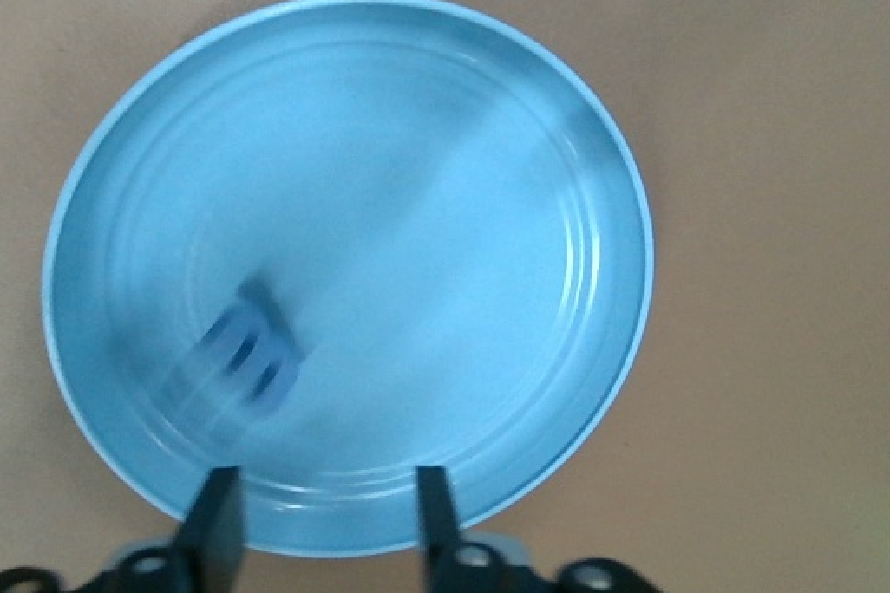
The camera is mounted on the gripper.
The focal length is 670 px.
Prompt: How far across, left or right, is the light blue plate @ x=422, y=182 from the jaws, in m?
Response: Right: 0.028 m.

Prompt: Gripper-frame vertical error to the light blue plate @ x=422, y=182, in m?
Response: Up: 0.076 m.

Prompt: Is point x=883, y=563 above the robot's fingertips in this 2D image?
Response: No.

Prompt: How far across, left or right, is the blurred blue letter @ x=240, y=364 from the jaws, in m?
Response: Left: 0.035 m.

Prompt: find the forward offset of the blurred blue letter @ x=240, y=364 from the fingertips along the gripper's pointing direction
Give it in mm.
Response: Roughly 74 mm.

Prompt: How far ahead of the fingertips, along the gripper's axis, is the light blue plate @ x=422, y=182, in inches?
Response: Roughly 2.8 in.

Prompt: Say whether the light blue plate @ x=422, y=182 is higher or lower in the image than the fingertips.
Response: Higher.

